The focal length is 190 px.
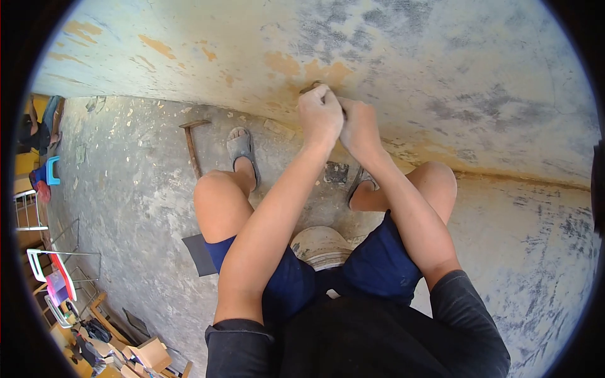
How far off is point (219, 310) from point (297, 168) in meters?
0.230

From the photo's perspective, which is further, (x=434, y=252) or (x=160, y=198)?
(x=160, y=198)

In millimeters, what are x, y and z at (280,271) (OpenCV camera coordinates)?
(-58, 159, 349)

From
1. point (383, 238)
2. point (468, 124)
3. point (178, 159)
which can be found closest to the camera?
point (468, 124)

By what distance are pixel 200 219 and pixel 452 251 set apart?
1.467 ft

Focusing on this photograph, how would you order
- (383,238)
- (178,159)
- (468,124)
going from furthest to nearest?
(178,159) > (383,238) > (468,124)

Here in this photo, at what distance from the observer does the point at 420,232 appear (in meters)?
0.292

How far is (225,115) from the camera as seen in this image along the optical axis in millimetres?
748

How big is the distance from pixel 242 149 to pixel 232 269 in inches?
22.09

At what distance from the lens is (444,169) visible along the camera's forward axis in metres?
0.333

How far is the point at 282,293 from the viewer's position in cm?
33.5

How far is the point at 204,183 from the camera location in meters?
0.275

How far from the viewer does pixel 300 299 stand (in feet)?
1.150

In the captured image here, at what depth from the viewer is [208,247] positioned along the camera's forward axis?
296 mm

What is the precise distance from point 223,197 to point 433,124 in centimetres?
42.2

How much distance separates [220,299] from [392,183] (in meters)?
0.320

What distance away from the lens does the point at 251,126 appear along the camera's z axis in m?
0.772

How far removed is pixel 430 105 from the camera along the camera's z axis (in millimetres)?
267

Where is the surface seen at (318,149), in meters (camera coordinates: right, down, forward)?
(0.011, -0.055, 0.268)

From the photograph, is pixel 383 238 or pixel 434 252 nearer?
pixel 434 252

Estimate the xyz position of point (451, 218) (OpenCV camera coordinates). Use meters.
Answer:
(0.538, 0.112, 0.592)

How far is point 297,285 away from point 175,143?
32.33 inches
